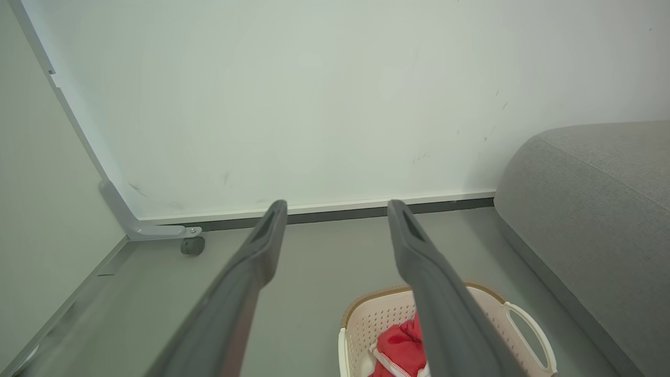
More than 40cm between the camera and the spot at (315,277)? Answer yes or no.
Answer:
Yes
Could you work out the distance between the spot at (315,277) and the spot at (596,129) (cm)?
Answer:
73.9cm
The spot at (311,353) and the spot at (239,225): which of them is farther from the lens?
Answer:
The spot at (239,225)
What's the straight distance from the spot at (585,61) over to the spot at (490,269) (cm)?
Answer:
60.4cm
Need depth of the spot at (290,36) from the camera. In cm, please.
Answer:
55.1cm
